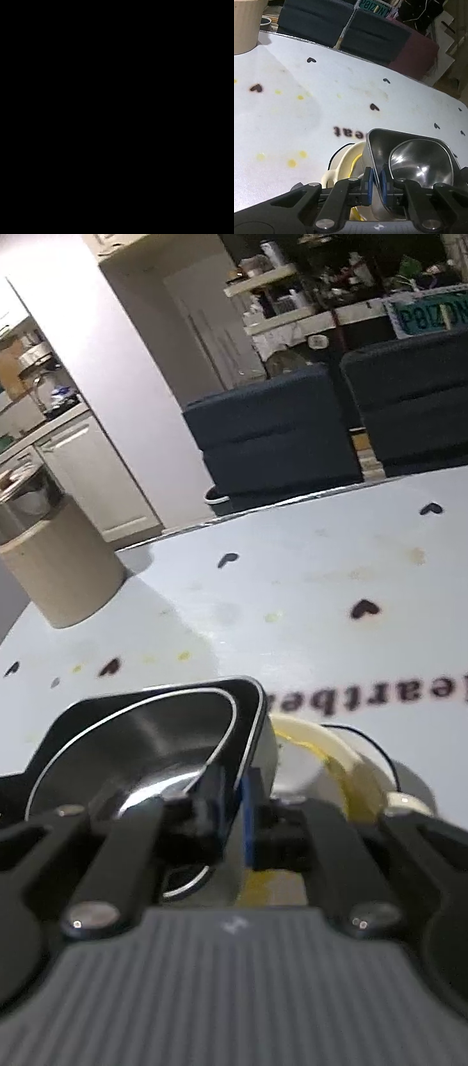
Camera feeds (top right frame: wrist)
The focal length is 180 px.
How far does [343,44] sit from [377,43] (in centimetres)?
20.5

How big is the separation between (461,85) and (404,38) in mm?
2370

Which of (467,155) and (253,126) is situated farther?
(467,155)

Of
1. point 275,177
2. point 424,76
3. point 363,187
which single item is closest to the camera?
point 363,187

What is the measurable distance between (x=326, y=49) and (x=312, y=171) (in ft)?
1.424

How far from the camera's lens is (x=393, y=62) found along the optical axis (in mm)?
1997

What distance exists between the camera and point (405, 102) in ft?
1.825

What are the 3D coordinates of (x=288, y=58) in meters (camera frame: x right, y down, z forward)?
(-0.176, -0.163, 0.464)

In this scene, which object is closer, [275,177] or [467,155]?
[275,177]

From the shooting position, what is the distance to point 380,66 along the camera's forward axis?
0.658 m

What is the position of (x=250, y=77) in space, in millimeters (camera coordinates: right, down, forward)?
(-232, -91, 361)

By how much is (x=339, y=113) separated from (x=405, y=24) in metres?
1.882

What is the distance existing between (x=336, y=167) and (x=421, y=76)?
94.71 inches

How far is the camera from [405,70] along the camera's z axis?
2.101m

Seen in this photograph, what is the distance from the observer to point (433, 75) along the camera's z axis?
2443 millimetres

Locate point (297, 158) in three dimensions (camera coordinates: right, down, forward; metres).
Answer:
(-0.090, 0.067, 0.289)

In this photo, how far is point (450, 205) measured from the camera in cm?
6.2

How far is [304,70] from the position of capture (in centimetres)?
45.5

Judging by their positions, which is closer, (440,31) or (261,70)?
(261,70)

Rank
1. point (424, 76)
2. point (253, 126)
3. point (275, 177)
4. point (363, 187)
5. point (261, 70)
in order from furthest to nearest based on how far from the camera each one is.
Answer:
point (424, 76)
point (261, 70)
point (253, 126)
point (275, 177)
point (363, 187)

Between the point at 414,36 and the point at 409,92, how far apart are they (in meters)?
1.527

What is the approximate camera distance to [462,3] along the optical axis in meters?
1.594

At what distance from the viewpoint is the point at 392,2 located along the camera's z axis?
1.768 metres
